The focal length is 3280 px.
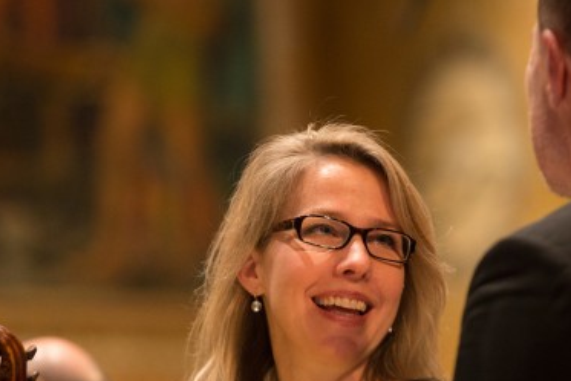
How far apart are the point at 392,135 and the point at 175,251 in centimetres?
195

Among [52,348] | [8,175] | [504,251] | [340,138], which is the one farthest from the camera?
[8,175]

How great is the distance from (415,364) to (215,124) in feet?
64.2

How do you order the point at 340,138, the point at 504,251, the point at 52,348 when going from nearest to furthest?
the point at 504,251 → the point at 340,138 → the point at 52,348

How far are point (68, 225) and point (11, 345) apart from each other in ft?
61.1

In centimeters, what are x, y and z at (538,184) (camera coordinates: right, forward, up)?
(165, 2141, 4)

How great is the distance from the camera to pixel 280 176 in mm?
6381

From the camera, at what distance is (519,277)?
4318 millimetres

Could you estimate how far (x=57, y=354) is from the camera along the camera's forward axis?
871 cm

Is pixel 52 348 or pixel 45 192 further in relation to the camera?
pixel 45 192

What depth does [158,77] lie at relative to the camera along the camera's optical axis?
25.5 meters

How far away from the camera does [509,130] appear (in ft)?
73.8

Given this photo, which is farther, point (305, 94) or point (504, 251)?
point (305, 94)

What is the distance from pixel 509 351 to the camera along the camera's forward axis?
167 inches

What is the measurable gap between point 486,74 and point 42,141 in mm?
3463

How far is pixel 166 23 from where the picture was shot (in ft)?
84.3

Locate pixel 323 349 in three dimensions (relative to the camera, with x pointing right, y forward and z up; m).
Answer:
(0.07, 6.19, -0.30)

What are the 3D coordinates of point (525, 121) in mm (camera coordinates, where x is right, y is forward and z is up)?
(1624, 22127, 466)

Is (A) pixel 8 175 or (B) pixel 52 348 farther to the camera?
(A) pixel 8 175

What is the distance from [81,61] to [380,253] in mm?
18651

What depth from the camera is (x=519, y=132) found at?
2224 cm

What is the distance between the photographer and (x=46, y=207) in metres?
24.1

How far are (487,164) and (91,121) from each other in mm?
3515
